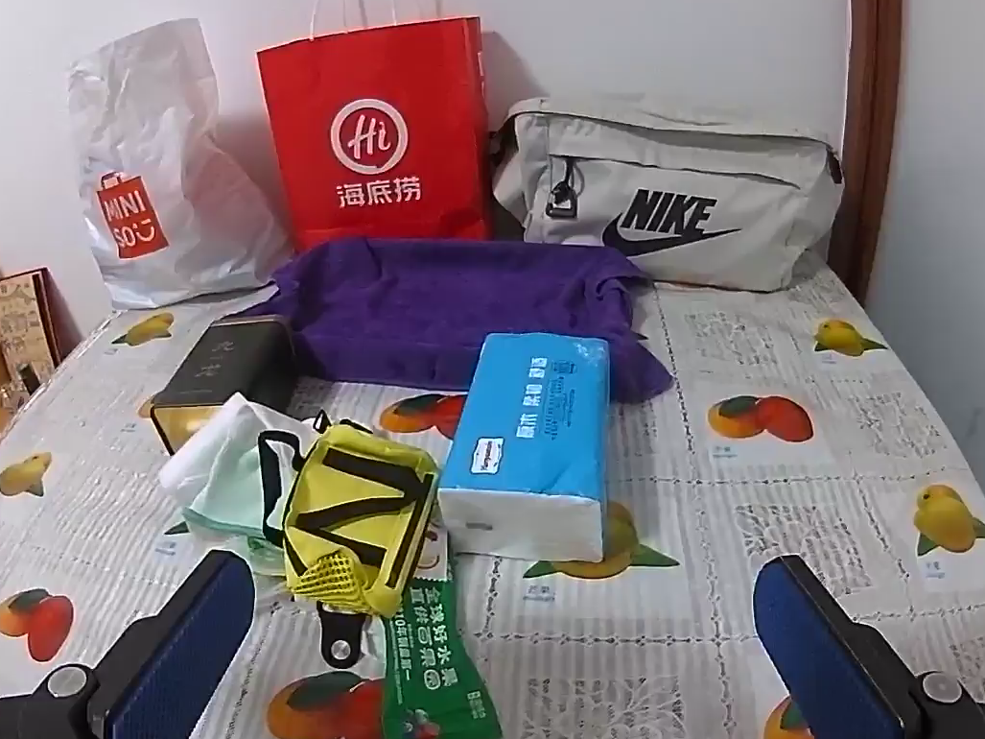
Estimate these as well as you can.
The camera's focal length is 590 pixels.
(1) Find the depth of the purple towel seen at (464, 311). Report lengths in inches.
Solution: 22.4
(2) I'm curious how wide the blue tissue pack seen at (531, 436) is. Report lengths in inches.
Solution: 3.5
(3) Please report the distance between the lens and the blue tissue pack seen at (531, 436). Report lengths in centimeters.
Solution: 33.4
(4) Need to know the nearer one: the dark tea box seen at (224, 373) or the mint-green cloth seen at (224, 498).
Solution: mint-green cloth
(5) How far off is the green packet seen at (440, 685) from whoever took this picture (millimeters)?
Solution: 267
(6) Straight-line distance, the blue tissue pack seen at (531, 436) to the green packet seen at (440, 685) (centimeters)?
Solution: 14.6
